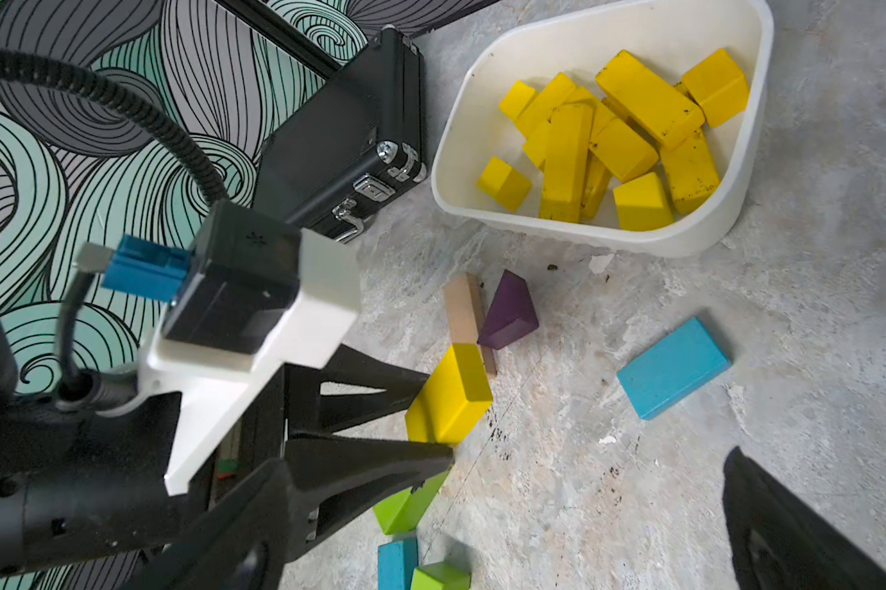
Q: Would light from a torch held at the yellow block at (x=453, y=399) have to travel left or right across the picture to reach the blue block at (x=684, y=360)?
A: Right
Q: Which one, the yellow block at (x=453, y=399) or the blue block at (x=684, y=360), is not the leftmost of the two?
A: The blue block
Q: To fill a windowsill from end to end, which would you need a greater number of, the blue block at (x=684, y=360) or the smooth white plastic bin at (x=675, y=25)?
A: The blue block
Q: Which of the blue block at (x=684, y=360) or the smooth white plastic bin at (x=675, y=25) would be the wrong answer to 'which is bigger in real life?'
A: The blue block
